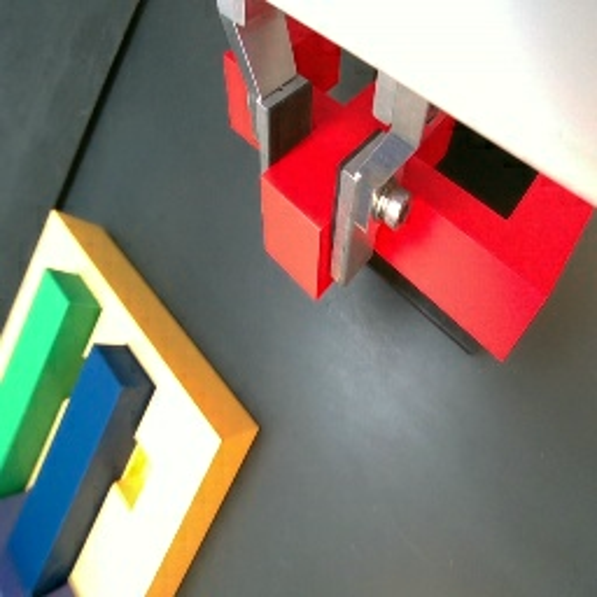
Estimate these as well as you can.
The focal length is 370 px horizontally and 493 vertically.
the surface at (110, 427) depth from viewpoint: 24 centimetres
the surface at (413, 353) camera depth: 24 centimetres
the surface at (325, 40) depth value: 21 centimetres
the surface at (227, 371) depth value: 30 centimetres
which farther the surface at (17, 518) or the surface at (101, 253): the surface at (101, 253)
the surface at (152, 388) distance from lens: 26 centimetres
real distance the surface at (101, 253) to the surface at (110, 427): 13 centimetres
